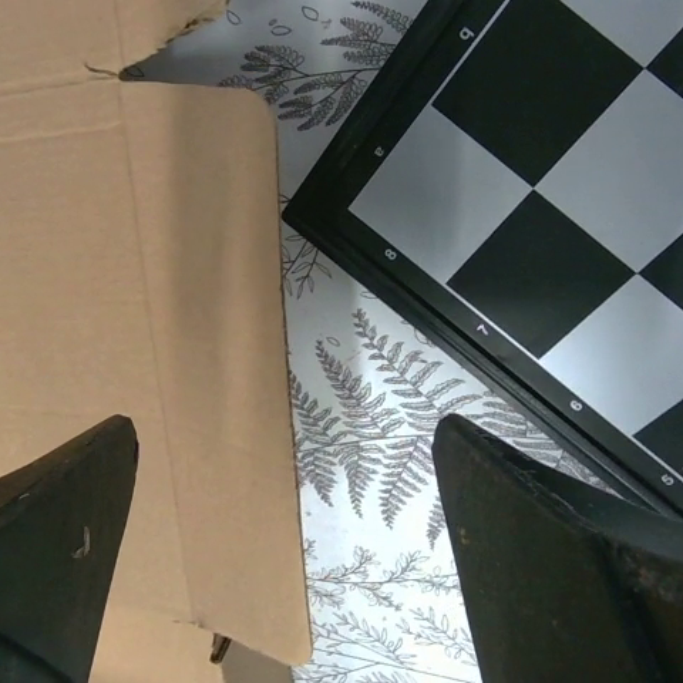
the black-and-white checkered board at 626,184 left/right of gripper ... right
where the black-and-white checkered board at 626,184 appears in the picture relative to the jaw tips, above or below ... above
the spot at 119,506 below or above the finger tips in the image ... below
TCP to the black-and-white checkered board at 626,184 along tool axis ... 4.9 cm
